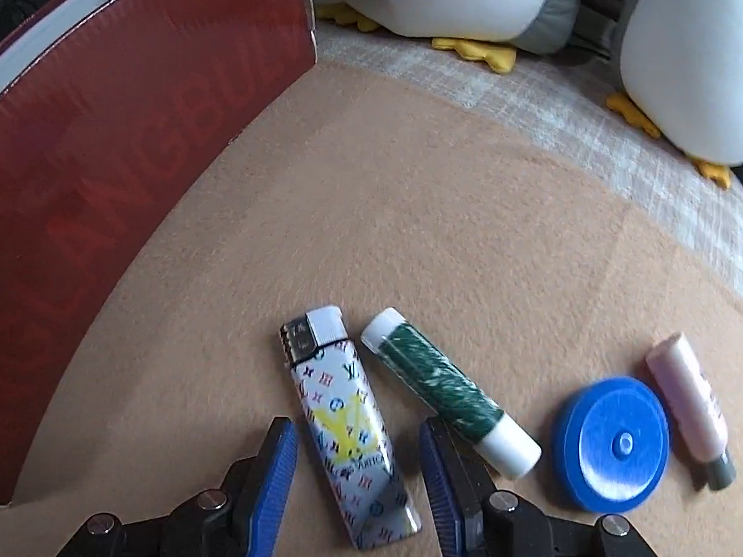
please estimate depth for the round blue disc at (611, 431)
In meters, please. 0.108
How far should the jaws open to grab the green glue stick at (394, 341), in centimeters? 1.5
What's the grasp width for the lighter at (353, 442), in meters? 0.023
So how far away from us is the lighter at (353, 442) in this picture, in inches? 4.6
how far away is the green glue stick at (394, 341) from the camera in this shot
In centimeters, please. 12.2
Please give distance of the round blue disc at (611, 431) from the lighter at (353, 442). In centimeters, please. 9.0
